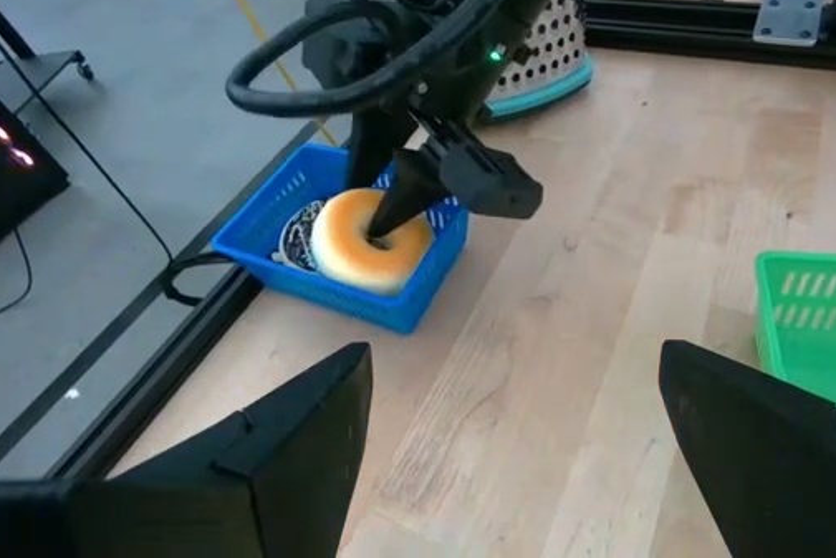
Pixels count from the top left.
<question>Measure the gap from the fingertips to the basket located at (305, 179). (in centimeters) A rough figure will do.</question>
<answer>35 centimeters</answer>
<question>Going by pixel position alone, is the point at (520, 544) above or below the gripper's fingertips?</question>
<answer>below</answer>
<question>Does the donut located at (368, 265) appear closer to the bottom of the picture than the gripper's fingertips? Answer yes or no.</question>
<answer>no</answer>
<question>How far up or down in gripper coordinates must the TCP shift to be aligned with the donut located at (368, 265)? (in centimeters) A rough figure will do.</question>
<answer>down: 6 centimeters</answer>
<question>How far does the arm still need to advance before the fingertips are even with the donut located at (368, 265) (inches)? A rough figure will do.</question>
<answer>8 inches</answer>
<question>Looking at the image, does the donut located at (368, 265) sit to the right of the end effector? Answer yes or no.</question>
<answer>no</answer>
